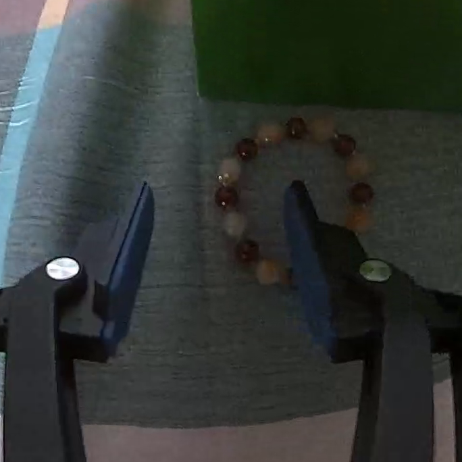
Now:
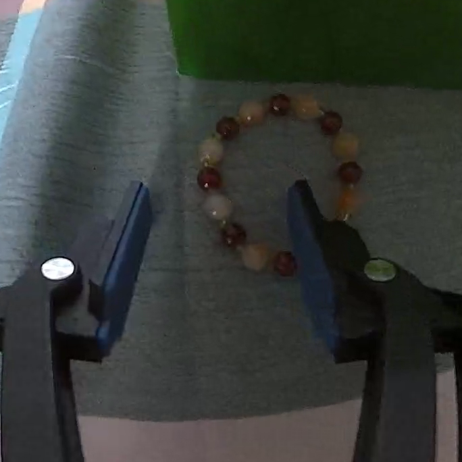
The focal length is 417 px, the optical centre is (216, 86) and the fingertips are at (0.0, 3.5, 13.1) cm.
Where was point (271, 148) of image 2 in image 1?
[287, 169]
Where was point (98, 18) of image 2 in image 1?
[118, 39]
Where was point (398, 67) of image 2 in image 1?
[409, 93]
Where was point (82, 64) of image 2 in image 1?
[104, 85]
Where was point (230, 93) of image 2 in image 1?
[249, 115]
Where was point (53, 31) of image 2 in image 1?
[73, 50]
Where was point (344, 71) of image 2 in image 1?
[357, 95]
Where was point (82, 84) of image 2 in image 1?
[103, 105]
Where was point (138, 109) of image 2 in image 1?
[159, 129]
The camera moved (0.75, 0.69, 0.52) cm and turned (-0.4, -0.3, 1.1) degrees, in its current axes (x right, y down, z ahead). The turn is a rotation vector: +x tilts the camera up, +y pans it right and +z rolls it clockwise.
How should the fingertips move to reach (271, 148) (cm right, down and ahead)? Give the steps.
Same point in image 1: (287, 169)
Lens distortion: small
With the camera's turn undone = (287, 169) rotated by (0.4, 0.3, -1.1) degrees = (291, 165)
Disparity in x = 291 − 271 = 20 px
Pixels from centre = 291 − 216 = 75 px
Depth = (focal length × move right − pixels from centre × move ahead) ÷ disparity = (417 × 0.75 − 75 × 0.52) ÷ 20 = (312.75 − 39) ÷ 20 = 273.75 ÷ 20 = 13.7 cm
Right of the camera = (x − centre x) × depth ÷ focal length = (271 − 216) × 13.7 ÷ 417 = 1.8 cm
Down from the camera = (y − centre y) × depth ÷ focal length = (148 − 86) × 13.7 ÷ 417 = 2.0 cm
Offset = (right, down, depth) − fingertips = (1.8, 2.0, 13.7) − (0.0, 3.5, 13.1) = (1.8, -1.5, 0.6) cm
Would closing now pinch that exact spot? maybe
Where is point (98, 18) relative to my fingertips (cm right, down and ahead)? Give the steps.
Same point in image 1: (118, 39)
Lens distortion: too large to triangulate
Depth ≈ 15.5 cm
Right of the camera ≈ -4.6 cm
Down from the camera ≈ -2.6 cm
Offset = (right, down, depth) − fingertips = (-4.6, -2.6, 15.5) − (0.0, 3.5, 13.1) = (-4.6, -6.1, 2.4) cm
Would closing now pinch that exact spot? no
